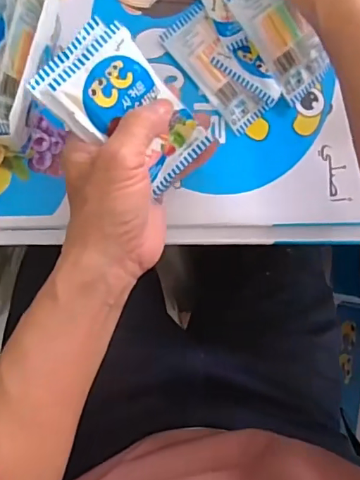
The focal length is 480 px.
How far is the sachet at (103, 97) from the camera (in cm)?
32.7
